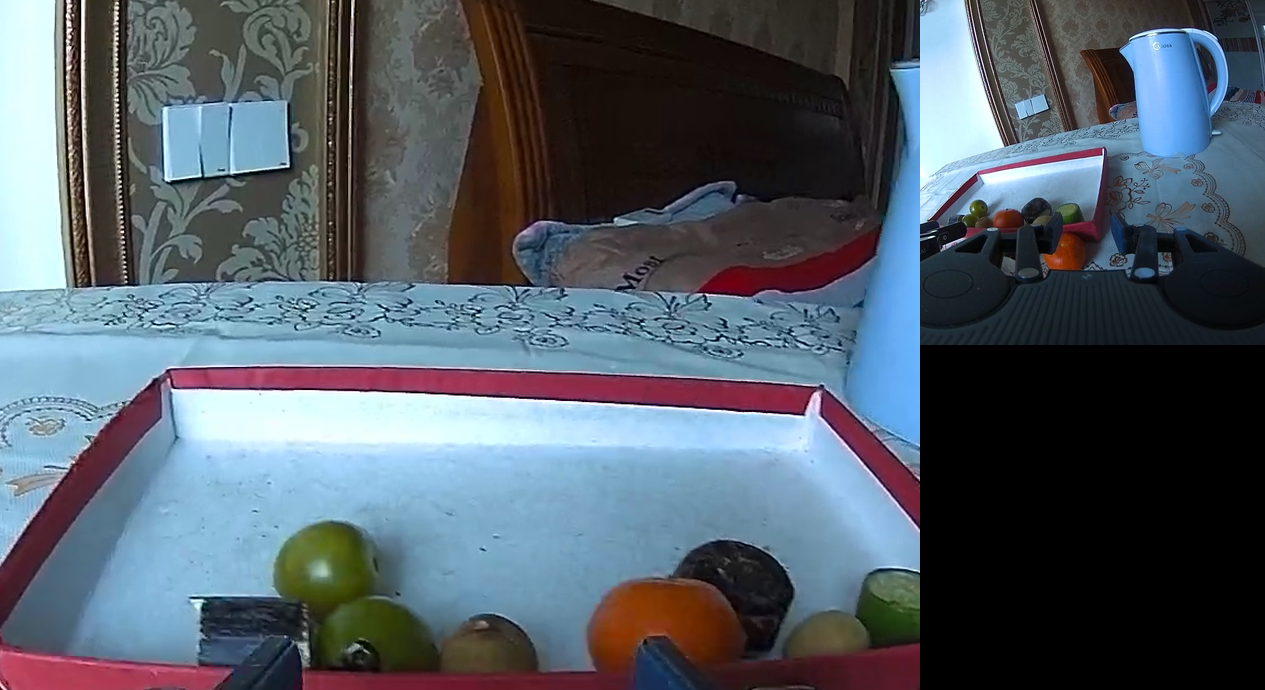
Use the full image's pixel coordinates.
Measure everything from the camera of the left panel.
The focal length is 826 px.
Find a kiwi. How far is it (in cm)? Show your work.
Pixel: (490, 645)
Edges: (443, 643), (532, 643)
Apparent size = 532 - 443 = 89 px
True size ≈ 2.5 cm
Distance from the camera = focal length × true size / apparent size = 826 × 2.5 / 89 = 23.2 cm
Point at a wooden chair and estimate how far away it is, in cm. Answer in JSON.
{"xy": [643, 132], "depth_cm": 143.0}
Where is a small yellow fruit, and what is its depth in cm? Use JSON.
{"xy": [826, 634], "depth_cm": 22.3}
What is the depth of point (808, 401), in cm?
37.7
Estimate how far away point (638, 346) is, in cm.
52.3
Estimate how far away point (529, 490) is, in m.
0.34
